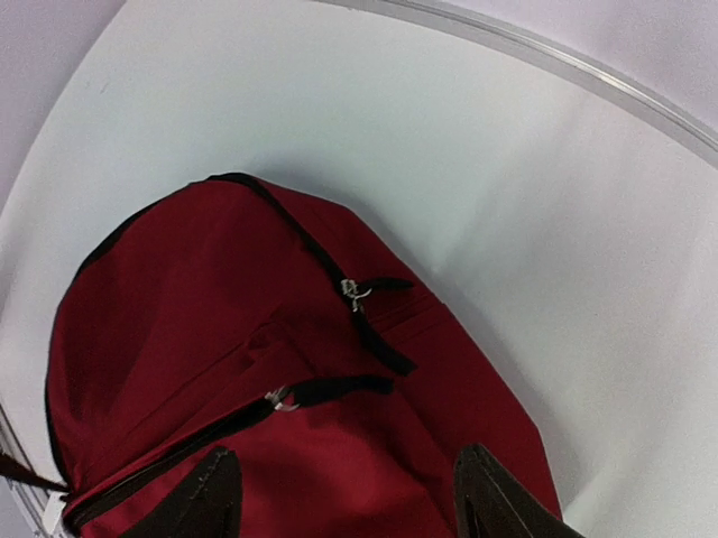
Out of the spot at 39,409 and the bag near 224,303, closest to the camera is the bag near 224,303.
The direct distance between the bag near 224,303 and the spot at 140,339 works out to 80 millimeters.
The real-world distance between the spot at 574,124 and the spot at 39,409 is approximately 668 millimeters.
In this photo, of the spot at 426,492 and the spot at 57,74, the more distant one is the spot at 57,74.
